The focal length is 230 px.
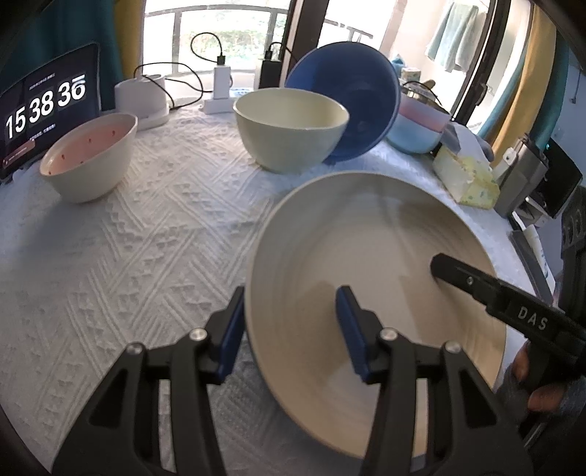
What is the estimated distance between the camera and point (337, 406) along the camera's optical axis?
3.45 inches

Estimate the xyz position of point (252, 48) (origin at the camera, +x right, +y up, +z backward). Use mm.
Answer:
(-317, 1560, -1358)

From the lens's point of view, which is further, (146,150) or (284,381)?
(146,150)

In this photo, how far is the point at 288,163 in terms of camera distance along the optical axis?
209mm

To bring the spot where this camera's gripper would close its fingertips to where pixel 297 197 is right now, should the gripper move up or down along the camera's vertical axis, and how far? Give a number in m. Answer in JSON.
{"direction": "up", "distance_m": 0.059}

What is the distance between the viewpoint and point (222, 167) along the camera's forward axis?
0.22 meters

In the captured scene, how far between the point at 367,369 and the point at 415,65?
109.08 inches

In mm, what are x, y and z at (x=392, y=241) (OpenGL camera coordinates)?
(80, -4, -163)

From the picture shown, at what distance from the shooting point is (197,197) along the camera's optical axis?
190mm

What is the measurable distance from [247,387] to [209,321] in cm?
5.4

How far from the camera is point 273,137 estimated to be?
177 millimetres

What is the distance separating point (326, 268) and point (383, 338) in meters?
0.07

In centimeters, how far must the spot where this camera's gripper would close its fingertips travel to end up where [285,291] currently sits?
1.2

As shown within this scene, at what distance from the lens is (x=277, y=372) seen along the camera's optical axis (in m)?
0.09

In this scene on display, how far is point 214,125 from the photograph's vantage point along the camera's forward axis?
284 mm

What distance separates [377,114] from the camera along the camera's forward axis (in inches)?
9.31

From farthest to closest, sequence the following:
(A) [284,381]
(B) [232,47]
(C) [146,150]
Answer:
(B) [232,47]
(C) [146,150]
(A) [284,381]

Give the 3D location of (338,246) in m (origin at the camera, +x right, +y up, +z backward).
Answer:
(0.033, -0.007, -0.151)

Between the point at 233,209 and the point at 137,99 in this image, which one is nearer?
the point at 233,209

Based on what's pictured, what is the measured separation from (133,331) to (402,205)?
22.1 centimetres

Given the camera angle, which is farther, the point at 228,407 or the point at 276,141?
the point at 276,141

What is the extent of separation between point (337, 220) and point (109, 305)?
0.17 m

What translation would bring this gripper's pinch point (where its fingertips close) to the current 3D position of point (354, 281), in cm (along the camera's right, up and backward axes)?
(4.1, 0.5, -0.9)

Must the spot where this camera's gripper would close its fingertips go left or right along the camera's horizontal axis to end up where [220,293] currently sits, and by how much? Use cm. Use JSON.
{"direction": "left", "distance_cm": 4.6}

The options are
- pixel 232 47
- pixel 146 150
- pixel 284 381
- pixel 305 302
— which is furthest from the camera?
pixel 232 47

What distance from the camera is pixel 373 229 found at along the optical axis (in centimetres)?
16.5

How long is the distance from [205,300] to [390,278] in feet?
0.42
